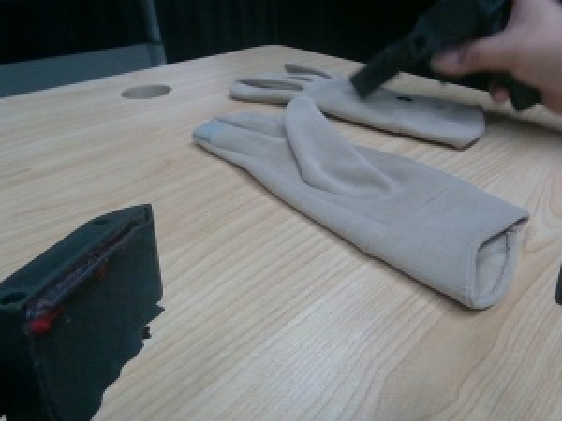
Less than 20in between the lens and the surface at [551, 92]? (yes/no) Yes.
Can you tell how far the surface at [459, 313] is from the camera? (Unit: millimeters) 167mm.
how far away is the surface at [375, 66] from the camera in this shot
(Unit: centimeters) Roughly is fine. 33cm.
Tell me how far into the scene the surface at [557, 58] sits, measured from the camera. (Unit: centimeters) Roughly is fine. 26cm.
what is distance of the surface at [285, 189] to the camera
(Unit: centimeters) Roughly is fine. 26cm.
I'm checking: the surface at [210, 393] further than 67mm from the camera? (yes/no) Yes.
